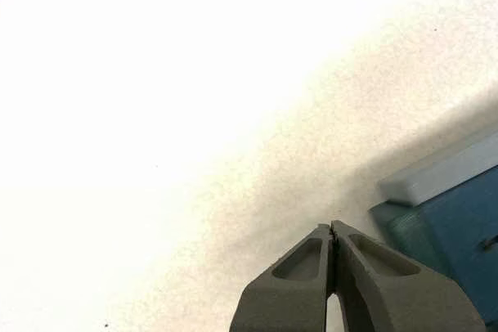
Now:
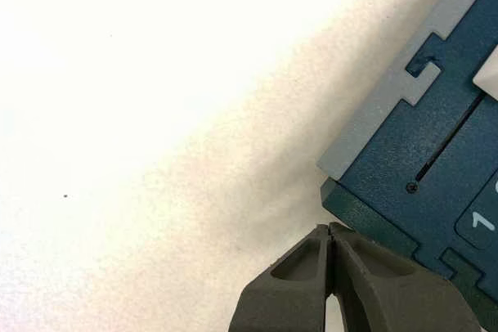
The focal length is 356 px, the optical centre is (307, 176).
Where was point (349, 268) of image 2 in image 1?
on the gripper
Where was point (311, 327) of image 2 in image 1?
on the gripper
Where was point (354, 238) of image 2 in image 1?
on the gripper
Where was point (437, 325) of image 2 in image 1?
on the gripper
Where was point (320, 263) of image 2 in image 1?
on the gripper
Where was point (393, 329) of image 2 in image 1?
on the gripper
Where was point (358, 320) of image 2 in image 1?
on the gripper
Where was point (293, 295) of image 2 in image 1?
on the gripper
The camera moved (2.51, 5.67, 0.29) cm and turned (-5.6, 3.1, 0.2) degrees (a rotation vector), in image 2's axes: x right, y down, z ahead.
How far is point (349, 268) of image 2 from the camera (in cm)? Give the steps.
Same point in image 1: it moves with the camera, so can't triangulate
Depth by eye ≈ 10.7 cm
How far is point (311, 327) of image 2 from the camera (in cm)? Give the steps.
Same point in image 1: it moves with the camera, so can't triangulate
Depth by eye ≈ 7.1 cm
